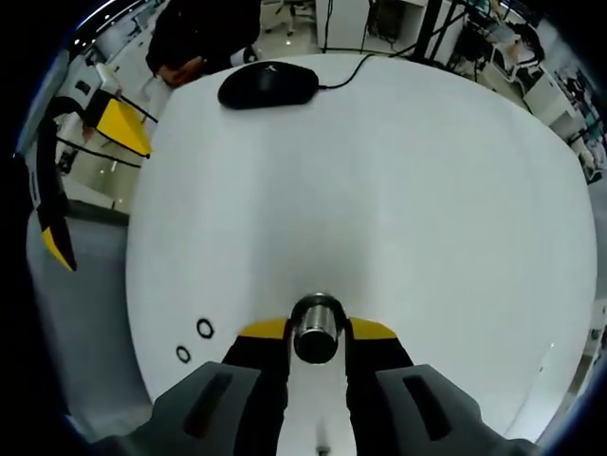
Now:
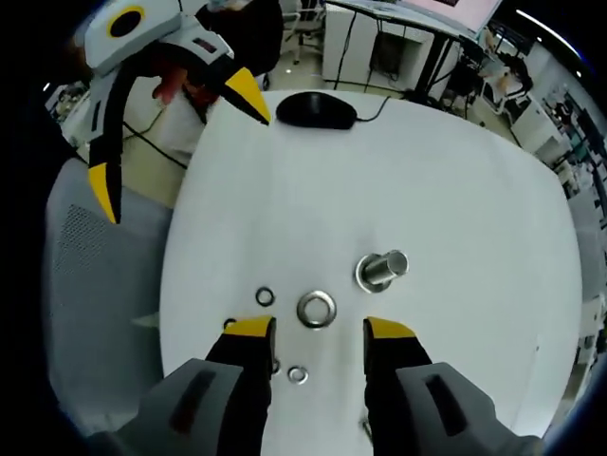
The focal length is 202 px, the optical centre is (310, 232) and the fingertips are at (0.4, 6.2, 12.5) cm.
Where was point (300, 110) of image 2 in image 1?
[247, 88]
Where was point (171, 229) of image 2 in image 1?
[127, 245]
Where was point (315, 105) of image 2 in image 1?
[266, 80]
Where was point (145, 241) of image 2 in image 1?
[105, 262]
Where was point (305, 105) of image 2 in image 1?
[255, 81]
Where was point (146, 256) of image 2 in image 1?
[108, 275]
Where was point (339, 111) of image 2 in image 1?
[297, 82]
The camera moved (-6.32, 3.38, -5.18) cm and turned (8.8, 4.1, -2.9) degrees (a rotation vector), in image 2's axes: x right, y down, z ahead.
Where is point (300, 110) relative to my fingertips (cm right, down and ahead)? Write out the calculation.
Match in image 1: (247, 88)
Lens distortion: too large to triangulate
Estimated depth ≈ 23.3 cm
Right of the camera ≈ -1.3 cm
Down from the camera ≈ -16.2 cm
Offset = (right, down, depth) − fingertips = (-1.3, -16.2, 23.3) − (0.4, 6.2, 12.5) = (-1.7, -22.4, 10.8) cm
Between the fingers? no
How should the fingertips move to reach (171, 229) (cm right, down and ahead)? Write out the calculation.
Match in image 1: (127, 245)
Lens distortion: too large to triangulate
Estimated depth ≈ 20.2 cm
Right of the camera ≈ -16.8 cm
Down from the camera ≈ -0.4 cm
Offset = (right, down, depth) − fingertips = (-16.8, -0.4, 20.2) − (0.4, 6.2, 12.5) = (-17.2, -6.6, 7.7) cm
Between the fingers? no
